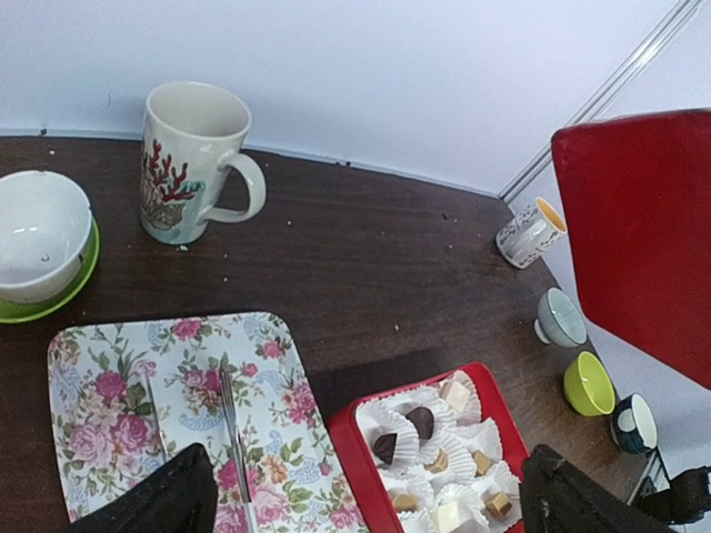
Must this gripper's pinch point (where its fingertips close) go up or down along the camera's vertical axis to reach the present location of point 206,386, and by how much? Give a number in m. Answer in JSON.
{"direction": "down", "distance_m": 0.038}

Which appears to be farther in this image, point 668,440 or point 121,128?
point 668,440

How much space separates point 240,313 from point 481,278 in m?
0.409

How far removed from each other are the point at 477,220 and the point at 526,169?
0.270 meters

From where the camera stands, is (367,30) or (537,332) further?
(537,332)

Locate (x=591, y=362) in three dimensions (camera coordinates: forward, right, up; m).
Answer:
(0.546, 0.390, -0.150)

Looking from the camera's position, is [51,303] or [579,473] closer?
[579,473]

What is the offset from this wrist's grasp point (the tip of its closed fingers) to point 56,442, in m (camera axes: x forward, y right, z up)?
(0.082, -0.209, -0.060)

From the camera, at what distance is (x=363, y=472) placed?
257 millimetres

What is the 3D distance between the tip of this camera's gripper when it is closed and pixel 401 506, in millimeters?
238

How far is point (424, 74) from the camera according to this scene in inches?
20.44

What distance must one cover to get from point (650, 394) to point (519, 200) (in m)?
0.575

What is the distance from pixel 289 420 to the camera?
0.977 ft

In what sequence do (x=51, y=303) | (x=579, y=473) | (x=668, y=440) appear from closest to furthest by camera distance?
(x=579, y=473), (x=51, y=303), (x=668, y=440)

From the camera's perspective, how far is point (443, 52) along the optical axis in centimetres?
49.2

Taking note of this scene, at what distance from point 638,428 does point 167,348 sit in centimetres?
69.2

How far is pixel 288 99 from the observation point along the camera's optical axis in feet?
1.553

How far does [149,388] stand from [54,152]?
0.301 metres

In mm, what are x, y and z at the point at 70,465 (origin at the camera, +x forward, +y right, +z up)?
(180, -203, -132)

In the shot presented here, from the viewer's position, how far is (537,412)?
467mm

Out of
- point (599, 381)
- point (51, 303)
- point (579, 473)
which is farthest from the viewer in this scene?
point (599, 381)

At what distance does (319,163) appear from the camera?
0.549m

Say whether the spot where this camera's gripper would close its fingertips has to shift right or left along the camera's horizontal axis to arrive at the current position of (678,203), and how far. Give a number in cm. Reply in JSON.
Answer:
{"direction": "right", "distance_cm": 19.6}

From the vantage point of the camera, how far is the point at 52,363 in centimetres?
20.4

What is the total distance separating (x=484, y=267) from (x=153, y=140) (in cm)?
53.7

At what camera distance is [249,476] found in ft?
0.819

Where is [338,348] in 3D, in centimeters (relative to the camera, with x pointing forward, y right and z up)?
(37.2, -2.6, -7.4)
